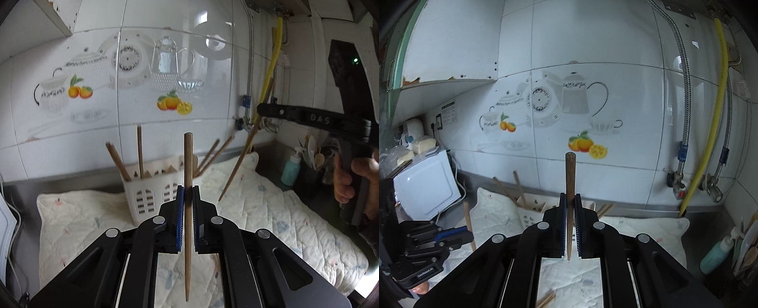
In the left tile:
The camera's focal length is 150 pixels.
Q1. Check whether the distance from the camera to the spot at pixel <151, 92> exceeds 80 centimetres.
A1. no

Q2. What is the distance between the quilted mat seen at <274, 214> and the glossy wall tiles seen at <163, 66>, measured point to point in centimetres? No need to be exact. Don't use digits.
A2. fifty-one centimetres

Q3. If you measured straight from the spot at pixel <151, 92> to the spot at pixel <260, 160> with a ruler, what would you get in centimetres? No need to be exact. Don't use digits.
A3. fifty-one centimetres

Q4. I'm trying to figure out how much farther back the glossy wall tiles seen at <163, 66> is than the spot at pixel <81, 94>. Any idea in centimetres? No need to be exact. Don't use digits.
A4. six centimetres

